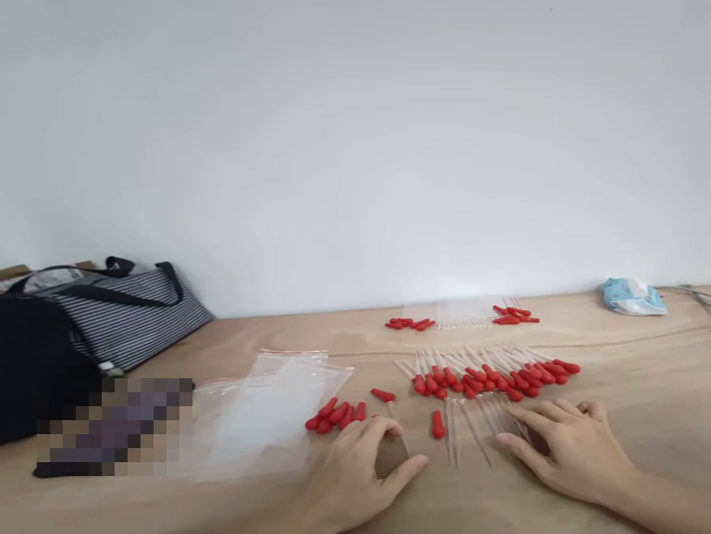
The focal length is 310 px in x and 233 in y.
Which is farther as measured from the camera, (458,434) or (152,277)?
(152,277)

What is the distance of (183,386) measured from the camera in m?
0.524

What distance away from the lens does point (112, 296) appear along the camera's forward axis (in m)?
0.596

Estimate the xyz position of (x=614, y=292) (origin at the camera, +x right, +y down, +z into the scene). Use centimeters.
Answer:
(49.0, 5.9, 49.6)

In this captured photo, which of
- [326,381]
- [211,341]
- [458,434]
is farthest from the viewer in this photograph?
[211,341]

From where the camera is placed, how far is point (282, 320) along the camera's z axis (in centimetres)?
69.8

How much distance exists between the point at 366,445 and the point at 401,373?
0.171 meters

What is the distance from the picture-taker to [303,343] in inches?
22.72

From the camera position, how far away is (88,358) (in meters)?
0.569

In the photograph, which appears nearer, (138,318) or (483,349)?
(483,349)

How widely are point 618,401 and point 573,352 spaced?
0.119 metres

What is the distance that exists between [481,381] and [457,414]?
59mm

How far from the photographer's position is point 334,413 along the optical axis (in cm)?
35.7

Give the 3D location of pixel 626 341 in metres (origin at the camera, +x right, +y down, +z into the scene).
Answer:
(0.424, 0.154, 0.395)

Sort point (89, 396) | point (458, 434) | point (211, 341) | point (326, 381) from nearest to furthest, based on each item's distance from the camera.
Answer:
point (458, 434) → point (326, 381) → point (89, 396) → point (211, 341)

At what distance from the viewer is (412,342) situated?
513mm

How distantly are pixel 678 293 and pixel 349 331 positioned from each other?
0.705m

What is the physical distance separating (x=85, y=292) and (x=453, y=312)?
0.575 meters

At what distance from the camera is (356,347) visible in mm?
526

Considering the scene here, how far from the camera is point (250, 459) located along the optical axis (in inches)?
13.31

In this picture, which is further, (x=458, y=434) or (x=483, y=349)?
(x=483, y=349)

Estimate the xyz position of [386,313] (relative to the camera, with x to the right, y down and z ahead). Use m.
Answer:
(0.067, 0.131, 0.656)

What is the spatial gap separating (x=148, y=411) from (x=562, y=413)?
0.533 m
